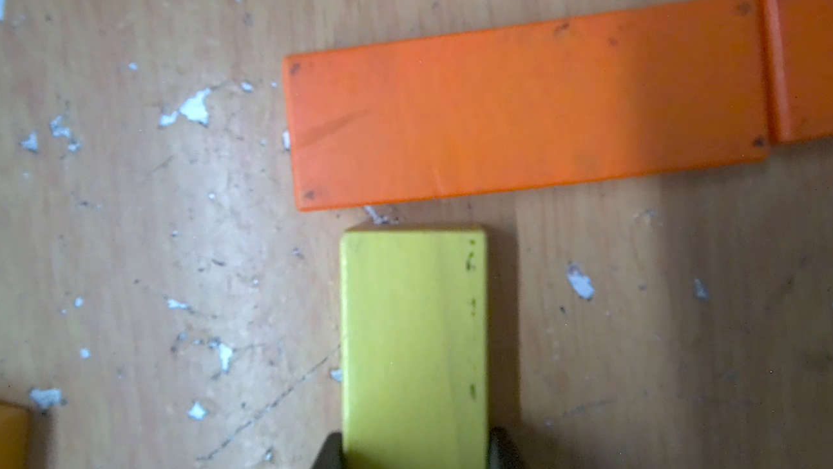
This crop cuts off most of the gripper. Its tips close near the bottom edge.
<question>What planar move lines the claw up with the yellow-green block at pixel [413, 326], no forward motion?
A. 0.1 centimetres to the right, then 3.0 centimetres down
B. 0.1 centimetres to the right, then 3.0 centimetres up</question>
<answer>B</answer>
